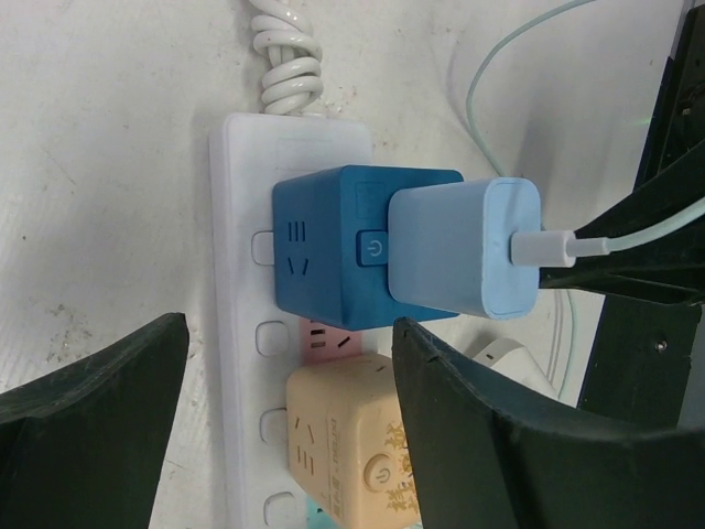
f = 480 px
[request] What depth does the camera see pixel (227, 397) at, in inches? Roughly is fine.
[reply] Roughly 9 inches.
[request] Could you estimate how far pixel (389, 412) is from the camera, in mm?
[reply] Pixel (389, 412) sits about 181 millimetres away.
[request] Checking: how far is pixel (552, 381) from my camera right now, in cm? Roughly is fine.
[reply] 36 centimetres or so.
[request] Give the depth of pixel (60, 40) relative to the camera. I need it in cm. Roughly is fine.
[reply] Somewhere near 19 centimetres.
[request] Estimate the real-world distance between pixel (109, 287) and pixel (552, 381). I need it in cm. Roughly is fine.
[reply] roughly 31 centimetres
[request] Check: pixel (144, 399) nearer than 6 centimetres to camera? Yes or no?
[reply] no
